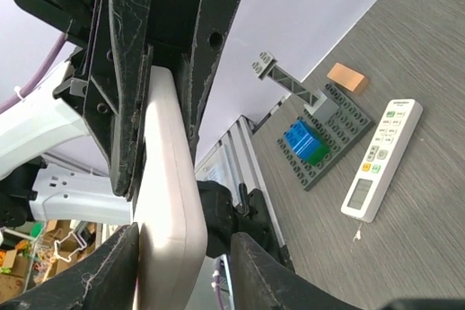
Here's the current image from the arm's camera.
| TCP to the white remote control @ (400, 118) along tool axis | 26.3 centimetres |
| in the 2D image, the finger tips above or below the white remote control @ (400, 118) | below |
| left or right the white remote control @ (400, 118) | right |
